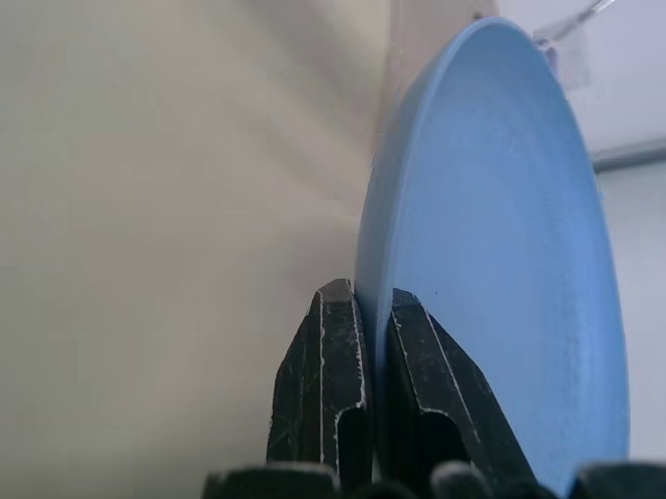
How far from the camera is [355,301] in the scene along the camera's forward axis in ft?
0.258

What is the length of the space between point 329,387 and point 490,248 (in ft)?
0.403

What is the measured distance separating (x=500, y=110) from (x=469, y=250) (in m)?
0.055

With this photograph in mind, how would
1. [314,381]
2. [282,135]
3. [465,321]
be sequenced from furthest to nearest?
[282,135], [465,321], [314,381]

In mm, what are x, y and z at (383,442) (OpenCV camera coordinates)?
(9, 32, 69)

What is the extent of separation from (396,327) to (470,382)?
1.5 centimetres

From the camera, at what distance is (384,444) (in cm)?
6.9

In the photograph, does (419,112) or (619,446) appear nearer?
(419,112)

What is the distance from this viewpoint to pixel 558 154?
187mm

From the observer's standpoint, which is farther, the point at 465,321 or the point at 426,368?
the point at 465,321

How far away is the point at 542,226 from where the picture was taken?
0.634 feet

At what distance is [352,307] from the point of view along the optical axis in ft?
0.251

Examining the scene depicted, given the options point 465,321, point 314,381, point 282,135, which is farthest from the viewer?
point 282,135

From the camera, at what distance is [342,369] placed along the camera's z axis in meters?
0.064

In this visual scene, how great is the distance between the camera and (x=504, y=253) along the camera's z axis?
0.172 m

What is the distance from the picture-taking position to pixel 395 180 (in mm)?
79

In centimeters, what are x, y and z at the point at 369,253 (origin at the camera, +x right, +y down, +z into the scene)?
(0.8, 0.1, 8.2)

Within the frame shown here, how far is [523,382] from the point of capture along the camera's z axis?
17.8cm

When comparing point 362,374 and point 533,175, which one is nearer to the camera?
point 362,374

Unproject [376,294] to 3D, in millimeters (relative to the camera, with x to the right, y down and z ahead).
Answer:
(9, 8, 76)

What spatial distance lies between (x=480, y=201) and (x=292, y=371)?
0.385 ft

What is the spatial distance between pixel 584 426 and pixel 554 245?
0.278 feet

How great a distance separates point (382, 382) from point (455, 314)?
0.244 ft
